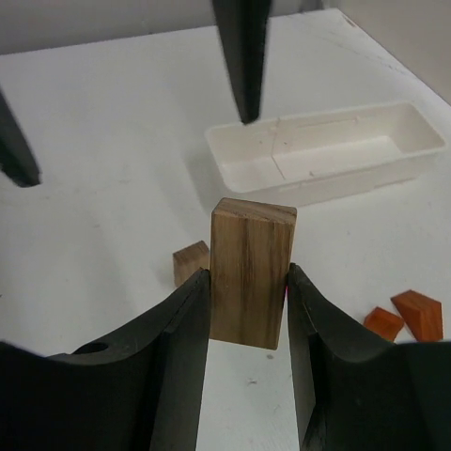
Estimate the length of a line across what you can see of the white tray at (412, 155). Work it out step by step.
Actual size: about 10.6 cm
Opposite edges: (322, 113), (333, 197)
Apparent size = sqrt((333 - 322)^2 + (197 - 113)^2) = 85 px
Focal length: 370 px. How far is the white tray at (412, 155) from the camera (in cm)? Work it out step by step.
Depth = focal length * actual size / apparent size = 370 * 10.6 / 85 = 46.1 cm
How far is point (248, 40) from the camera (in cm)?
12.0
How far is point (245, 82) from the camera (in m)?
0.13
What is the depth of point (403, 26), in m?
0.64
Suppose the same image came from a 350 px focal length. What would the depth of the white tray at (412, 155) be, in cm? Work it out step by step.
Depth = focal length * actual size / apparent size = 350 * 10.6 / 85 = 43.6 cm
